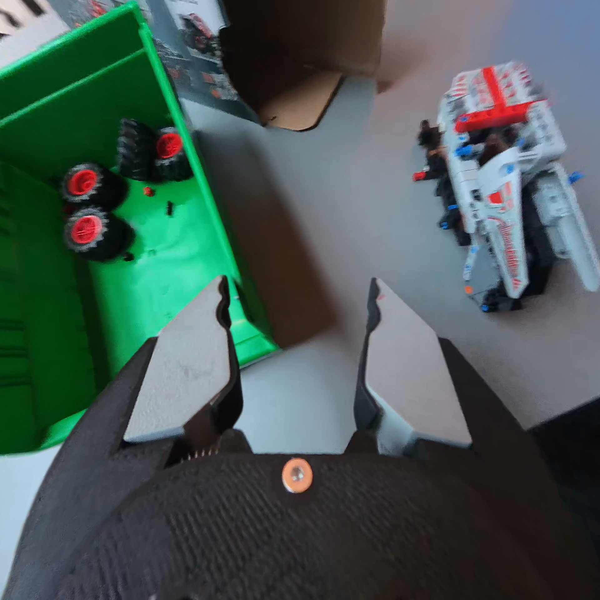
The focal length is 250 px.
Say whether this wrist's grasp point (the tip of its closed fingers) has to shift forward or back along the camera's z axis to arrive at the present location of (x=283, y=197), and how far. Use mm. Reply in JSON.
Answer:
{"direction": "forward", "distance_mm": 109}

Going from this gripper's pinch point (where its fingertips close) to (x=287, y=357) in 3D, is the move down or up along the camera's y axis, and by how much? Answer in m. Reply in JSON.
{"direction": "down", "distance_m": 0.067}

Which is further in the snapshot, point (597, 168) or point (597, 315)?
point (597, 168)

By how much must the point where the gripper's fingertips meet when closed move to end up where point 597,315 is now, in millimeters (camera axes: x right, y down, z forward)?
(230, 27, 42)

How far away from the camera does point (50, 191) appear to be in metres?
0.286

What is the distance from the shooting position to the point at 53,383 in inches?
8.54

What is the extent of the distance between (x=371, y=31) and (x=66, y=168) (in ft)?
1.134

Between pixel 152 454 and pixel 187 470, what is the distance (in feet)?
0.041

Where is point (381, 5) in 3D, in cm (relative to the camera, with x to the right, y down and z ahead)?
(6.6, -24.1, 20.6)

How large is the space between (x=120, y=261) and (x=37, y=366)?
0.385 feet

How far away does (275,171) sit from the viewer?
0.882 ft

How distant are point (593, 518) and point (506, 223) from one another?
23.8cm

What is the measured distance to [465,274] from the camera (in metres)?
0.210

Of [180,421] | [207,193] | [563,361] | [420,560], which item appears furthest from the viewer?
[563,361]

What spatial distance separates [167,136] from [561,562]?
1.201 feet

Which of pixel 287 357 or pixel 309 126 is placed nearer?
pixel 287 357

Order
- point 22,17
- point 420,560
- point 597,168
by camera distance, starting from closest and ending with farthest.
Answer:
1. point 420,560
2. point 597,168
3. point 22,17

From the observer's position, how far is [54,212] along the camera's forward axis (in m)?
0.279

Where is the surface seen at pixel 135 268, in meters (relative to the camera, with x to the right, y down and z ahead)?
(-0.175, -0.033, 0.267)

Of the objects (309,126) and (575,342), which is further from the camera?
(309,126)

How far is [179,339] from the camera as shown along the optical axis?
88 mm

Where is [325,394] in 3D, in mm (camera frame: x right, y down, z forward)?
(21, 81, 215)

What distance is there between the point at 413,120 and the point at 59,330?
403 millimetres

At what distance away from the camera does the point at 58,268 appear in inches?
10.25

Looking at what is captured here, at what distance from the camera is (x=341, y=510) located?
0.045m

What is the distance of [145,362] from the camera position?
0.260 feet

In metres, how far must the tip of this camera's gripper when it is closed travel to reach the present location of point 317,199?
0.135
